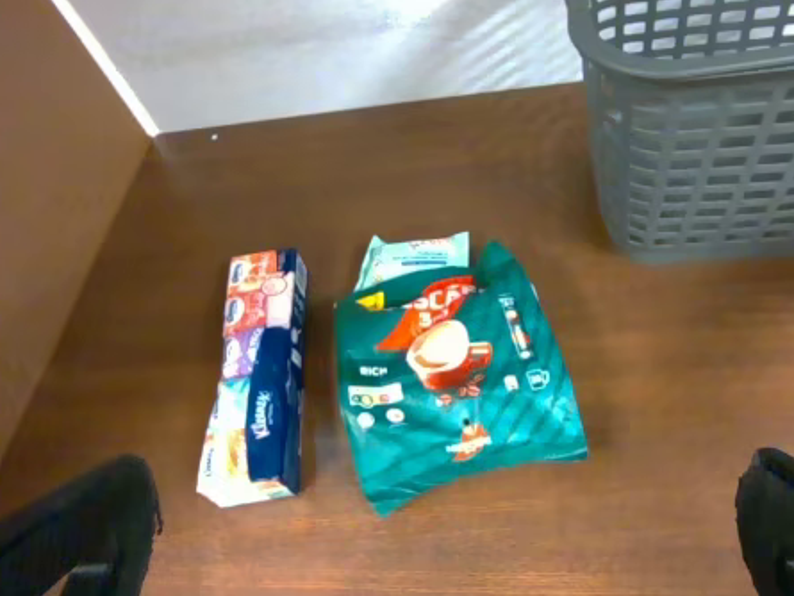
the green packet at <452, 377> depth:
50.2 cm.
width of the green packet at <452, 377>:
19.2 cm.
